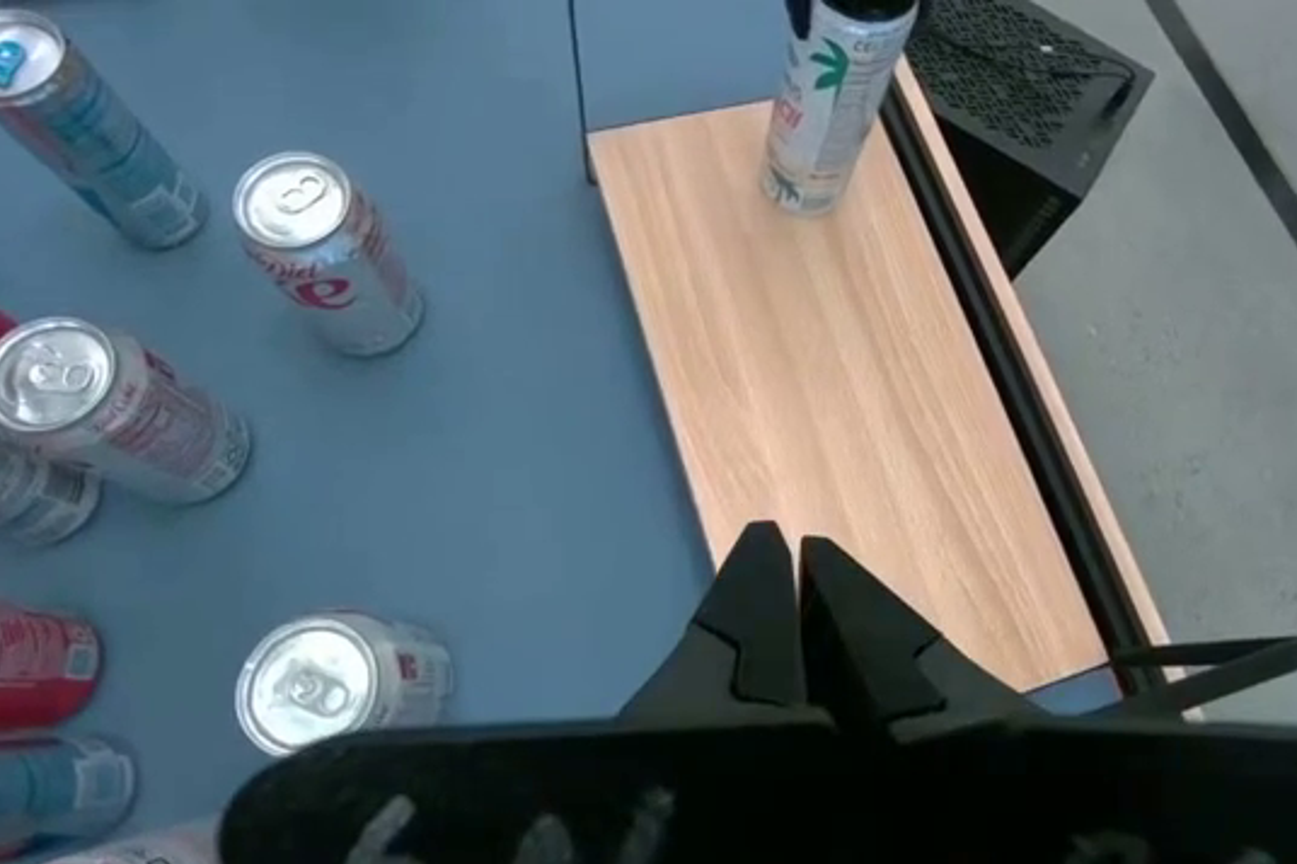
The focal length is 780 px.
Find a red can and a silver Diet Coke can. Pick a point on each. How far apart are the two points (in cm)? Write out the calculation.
Red can: pixel (20, 654), depth ≈ 35.5 cm
Silver Diet Coke can: pixel (83, 395), depth ≈ 33.7 cm
Offset across the image ≈ 12.6 cm
Depth offset = 35.5 - 33.7 = 1.8 cm
Distance = sqrt(offset across the image^2 + depth offset^2) = sqrt(12.6^2 + 1.8^2) = 12.7 cm
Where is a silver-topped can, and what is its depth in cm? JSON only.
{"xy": [347, 674], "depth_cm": 31.4}
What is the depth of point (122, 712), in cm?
40.4
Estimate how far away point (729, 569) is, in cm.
8.9
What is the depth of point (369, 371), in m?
0.48
